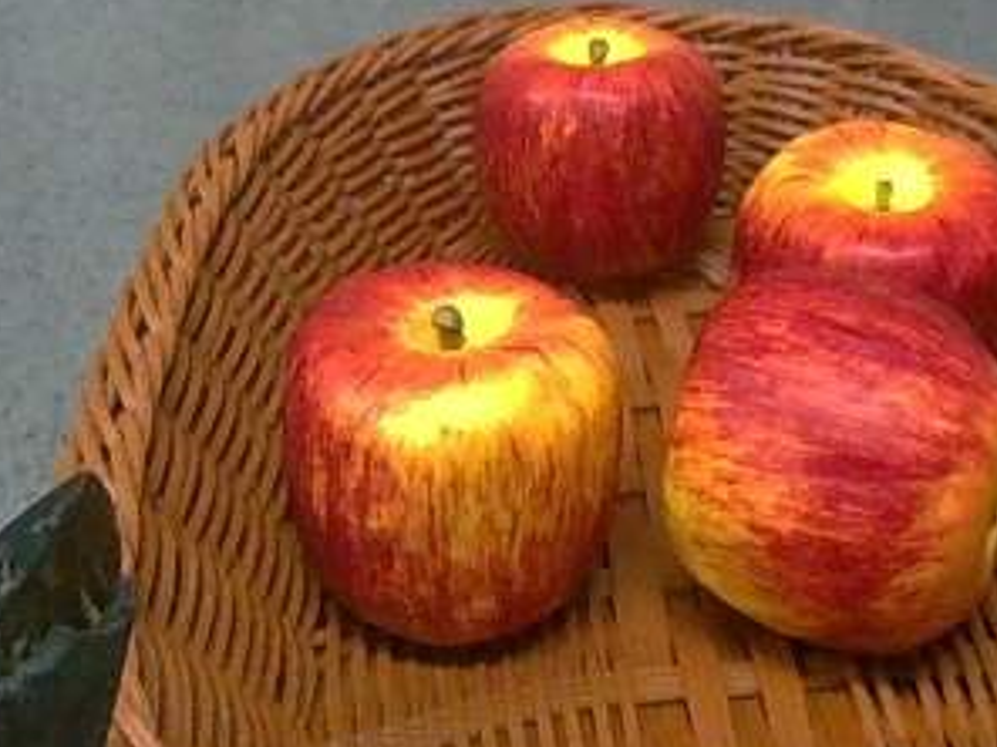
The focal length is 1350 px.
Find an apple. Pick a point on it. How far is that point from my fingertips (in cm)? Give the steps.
Where the fingertips would meet: pixel (656, 495), depth ~ 10.2 cm
Apple: pixel (850, 425), depth ~ 23.7 cm
Forward = object depth - fingertip depth = 23.7 - 10.2 = 13.5 cm
Right of the fingertips ~ 4.6 cm
Down from the fingertips ~ 1.6 cm
Total distance = sqrt(forward**2 + right**2 + down**2) = sqrt(13.5**2 + 4.6**2 + 1.6**2) = 14.4 cm
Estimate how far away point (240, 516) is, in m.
0.27
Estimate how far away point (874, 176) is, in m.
0.31
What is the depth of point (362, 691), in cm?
25.8
